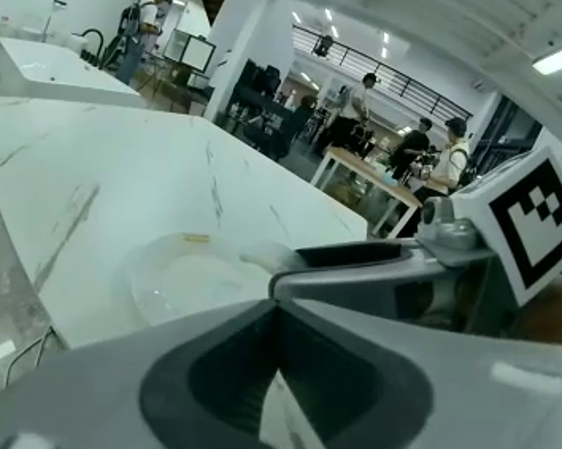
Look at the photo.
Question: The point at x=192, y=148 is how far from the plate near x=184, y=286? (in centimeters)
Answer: 41.2 centimetres.

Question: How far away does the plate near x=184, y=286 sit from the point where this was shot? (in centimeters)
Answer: 22.9 centimetres.

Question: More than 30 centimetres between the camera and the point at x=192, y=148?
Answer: Yep.

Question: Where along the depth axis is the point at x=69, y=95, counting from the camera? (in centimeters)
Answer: 92.5 centimetres.

